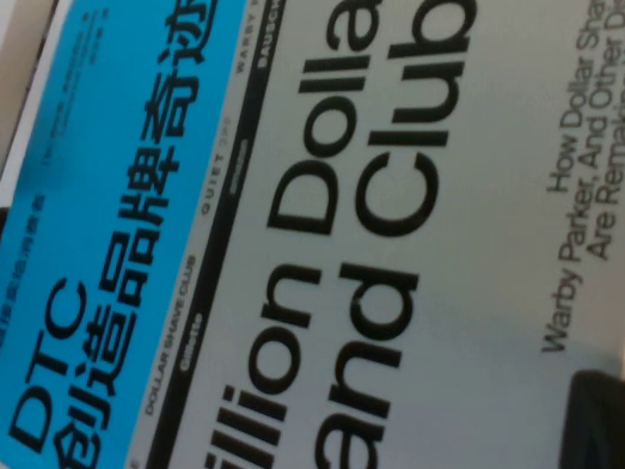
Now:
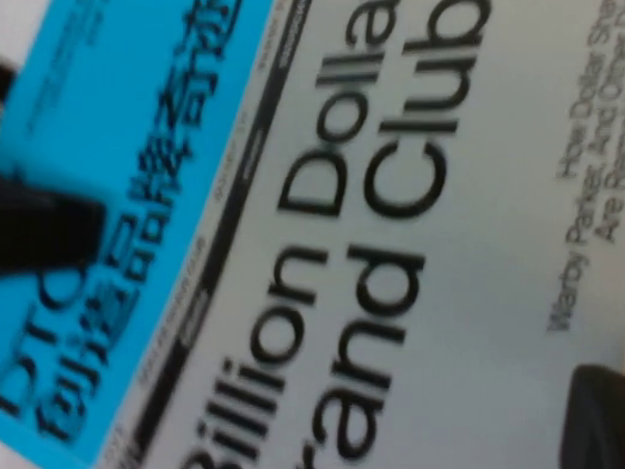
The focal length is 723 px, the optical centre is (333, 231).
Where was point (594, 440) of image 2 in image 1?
on the gripper
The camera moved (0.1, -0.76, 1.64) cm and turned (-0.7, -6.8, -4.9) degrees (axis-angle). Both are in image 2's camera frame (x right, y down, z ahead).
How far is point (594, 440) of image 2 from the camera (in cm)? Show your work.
In image 1: it moves with the camera, so can't triangulate
Estimated depth ≈ 10.0 cm
